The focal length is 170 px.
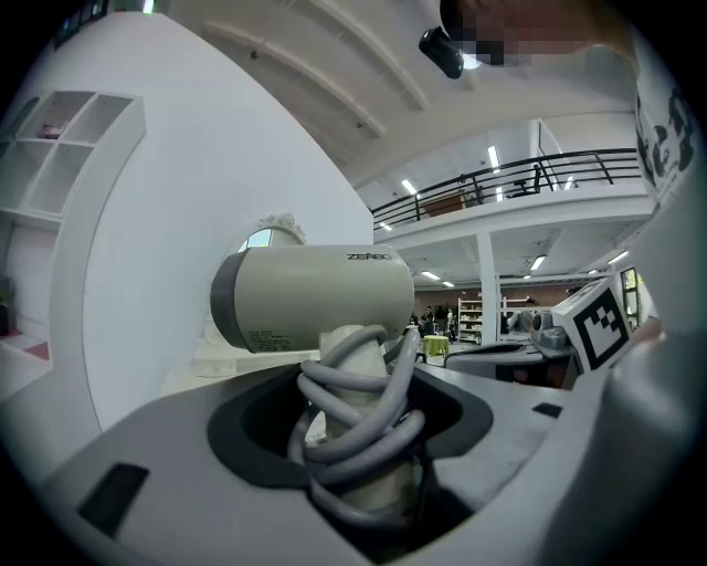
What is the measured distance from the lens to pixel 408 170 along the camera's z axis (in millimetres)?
4298

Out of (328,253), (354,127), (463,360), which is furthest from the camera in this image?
(354,127)

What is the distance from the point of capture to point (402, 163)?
3909mm

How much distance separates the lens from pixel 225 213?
67.3 centimetres

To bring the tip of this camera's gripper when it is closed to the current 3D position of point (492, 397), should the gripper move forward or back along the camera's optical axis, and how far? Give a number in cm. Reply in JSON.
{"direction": "back", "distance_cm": 5.8}

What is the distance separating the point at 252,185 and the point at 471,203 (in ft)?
11.86

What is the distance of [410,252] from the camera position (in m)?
3.65

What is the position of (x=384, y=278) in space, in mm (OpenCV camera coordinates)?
(20, -3, 103)

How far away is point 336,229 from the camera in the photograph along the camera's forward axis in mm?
1213

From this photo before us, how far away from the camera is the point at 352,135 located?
150.27 inches

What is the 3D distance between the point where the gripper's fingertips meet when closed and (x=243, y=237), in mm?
883

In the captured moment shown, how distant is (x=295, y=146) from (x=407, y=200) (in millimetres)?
3352

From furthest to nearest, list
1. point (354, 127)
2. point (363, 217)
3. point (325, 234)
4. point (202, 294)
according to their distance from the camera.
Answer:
1. point (354, 127)
2. point (363, 217)
3. point (325, 234)
4. point (202, 294)

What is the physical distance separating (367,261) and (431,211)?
3378 mm

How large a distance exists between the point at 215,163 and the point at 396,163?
15.323 feet

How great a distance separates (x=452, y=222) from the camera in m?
2.60

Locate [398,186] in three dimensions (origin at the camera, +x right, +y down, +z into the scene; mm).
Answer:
(1453, -3076, 4782)

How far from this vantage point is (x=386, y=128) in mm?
3843

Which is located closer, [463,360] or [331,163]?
[463,360]

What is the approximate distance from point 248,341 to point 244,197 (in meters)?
0.95

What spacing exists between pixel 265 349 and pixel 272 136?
53.66 inches

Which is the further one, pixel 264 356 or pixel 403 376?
pixel 264 356

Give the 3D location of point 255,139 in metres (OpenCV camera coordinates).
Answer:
(-0.603, -0.893, 0.764)

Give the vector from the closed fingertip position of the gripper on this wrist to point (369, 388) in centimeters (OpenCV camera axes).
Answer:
(0.1, 0.1, -3.3)

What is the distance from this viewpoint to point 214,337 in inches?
24.08

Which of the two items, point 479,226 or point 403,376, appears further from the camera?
point 479,226

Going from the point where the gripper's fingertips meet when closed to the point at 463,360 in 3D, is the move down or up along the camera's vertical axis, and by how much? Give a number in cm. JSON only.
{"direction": "down", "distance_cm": 3.0}
